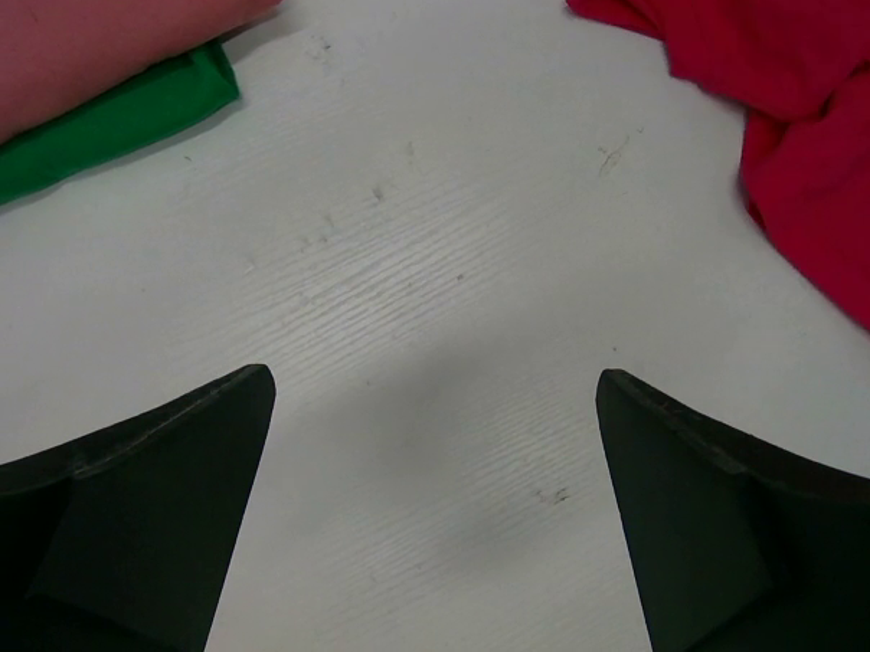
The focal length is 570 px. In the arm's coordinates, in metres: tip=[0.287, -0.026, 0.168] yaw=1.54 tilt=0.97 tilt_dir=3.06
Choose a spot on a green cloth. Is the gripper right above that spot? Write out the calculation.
Green cloth: pixel (183, 89)
Where the gripper would land: (424, 371)
Gap right in the image ~ -0.121 m
Gap up in the image ~ 0.139 m
Image right, in the arm's axes = (cos(yaw), sin(yaw)) = (cos(1.54), sin(1.54)) = (0.031, 1.000)
Image up, in the arm's axes = (-sin(yaw), cos(yaw)) = (-1.000, 0.031)
Move = gap right * image right + gap up * image up = -0.121 * (0.031, 1.000) + 0.139 * (-1.000, 0.031) = (-0.143, -0.117) m
New position = tip + move = (0.287, -0.026) + (-0.143, -0.117) = (0.144, -0.143) m
Length of the move = sqrt((-0.143)**2 + (-0.117)**2) = 0.185 m
Lined up (within 0.02 m)? 0.185 >= 0.02, so no
